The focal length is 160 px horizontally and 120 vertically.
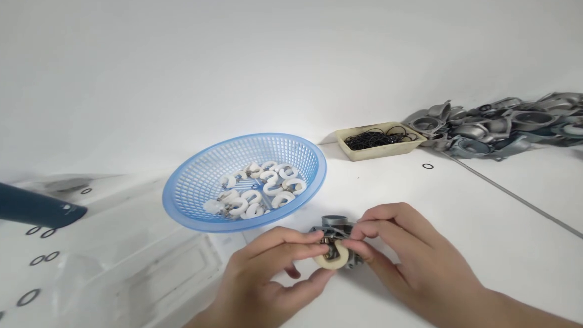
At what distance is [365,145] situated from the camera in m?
0.39

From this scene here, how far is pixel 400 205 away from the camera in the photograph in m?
0.16

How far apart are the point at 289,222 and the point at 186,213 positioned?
16.0 centimetres

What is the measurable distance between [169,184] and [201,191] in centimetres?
6.5

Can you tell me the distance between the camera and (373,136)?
392 millimetres

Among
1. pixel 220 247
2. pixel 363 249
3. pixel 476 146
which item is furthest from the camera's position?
pixel 476 146

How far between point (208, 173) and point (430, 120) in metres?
0.55

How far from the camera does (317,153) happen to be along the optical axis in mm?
279

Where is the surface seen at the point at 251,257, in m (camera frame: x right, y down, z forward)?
(-0.039, 0.123, 0.156)

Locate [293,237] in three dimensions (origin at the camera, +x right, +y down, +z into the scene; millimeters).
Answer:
(2, 110, 177)

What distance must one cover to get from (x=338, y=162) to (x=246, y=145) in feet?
0.78

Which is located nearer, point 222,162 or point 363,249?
point 363,249

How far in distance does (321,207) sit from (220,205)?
19.6 cm

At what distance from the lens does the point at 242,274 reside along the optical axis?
138mm

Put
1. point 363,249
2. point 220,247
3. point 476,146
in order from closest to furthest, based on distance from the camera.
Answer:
point 363,249
point 220,247
point 476,146

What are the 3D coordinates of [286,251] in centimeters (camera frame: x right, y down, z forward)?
(-0.5, 11.7, 15.9)

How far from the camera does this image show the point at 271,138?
1.216 feet

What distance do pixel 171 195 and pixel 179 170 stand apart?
0.08 metres

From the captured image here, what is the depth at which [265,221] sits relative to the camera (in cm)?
19.5

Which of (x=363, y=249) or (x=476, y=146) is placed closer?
(x=363, y=249)

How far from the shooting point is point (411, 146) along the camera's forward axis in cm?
36.0

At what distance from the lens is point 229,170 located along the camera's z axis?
0.40m
